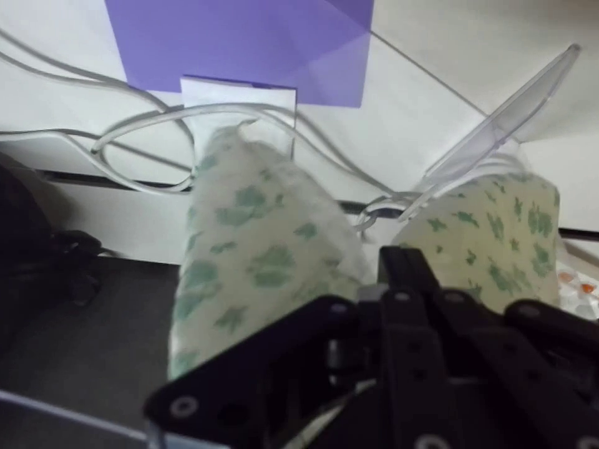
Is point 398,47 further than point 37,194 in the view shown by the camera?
No

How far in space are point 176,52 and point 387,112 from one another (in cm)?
23.2

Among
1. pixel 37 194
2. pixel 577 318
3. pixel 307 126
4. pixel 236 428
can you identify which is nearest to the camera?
pixel 236 428

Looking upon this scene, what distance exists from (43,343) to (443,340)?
0.705m

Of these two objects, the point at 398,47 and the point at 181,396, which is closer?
the point at 181,396

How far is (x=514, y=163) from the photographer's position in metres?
0.520

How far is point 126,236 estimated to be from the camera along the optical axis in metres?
0.708

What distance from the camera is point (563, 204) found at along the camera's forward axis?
56.7 cm

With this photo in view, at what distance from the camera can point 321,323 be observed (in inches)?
4.43

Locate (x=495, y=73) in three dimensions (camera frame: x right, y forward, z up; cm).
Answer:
(19.9, 45.6, 15.3)

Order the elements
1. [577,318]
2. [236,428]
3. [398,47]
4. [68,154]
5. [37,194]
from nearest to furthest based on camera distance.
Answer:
[236,428] → [577,318] → [398,47] → [68,154] → [37,194]

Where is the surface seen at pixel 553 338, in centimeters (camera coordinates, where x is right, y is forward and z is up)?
(6.2, 10.9, -2.8)

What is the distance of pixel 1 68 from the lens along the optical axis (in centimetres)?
52.2

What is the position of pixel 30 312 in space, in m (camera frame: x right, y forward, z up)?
(-0.389, 0.684, -0.128)

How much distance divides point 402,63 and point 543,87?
145 millimetres

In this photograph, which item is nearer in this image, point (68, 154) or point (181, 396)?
point (181, 396)

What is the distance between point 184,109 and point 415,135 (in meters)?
0.266

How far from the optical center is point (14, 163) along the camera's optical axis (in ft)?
2.049

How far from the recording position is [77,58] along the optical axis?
50.2 cm

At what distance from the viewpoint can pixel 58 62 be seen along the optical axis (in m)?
0.507

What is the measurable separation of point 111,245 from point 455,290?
687 mm

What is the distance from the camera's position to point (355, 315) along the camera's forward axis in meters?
0.119

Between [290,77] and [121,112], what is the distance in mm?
208
